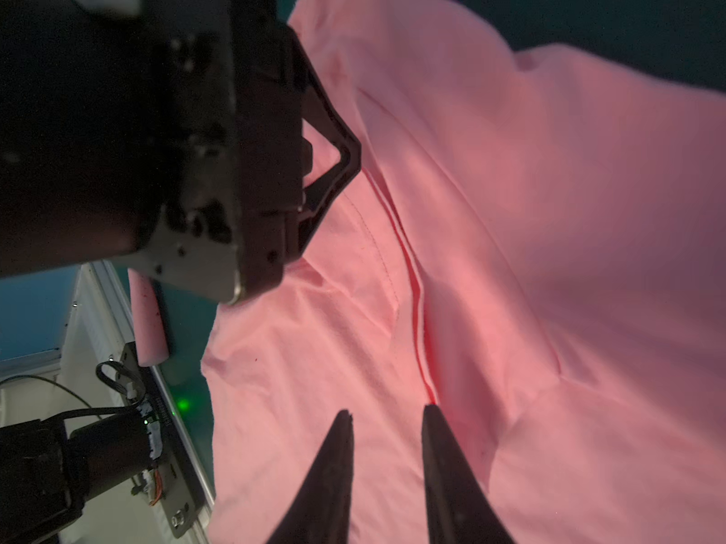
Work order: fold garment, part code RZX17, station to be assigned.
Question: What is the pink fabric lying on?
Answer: The pink fabric is lying on a dark green surface.

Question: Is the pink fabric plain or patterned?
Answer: Plain, with visible seams

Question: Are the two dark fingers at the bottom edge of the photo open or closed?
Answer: Open

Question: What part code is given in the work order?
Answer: The part code in the work order is RZX17.

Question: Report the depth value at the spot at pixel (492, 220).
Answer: About 140 millimeters.

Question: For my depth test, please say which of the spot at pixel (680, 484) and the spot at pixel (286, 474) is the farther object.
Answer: The spot at pixel (286, 474) is the more distant one.

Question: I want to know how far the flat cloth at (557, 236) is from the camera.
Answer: Roughly 126 millimeters.

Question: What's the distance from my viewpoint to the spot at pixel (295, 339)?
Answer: Looks like 223 millimeters.

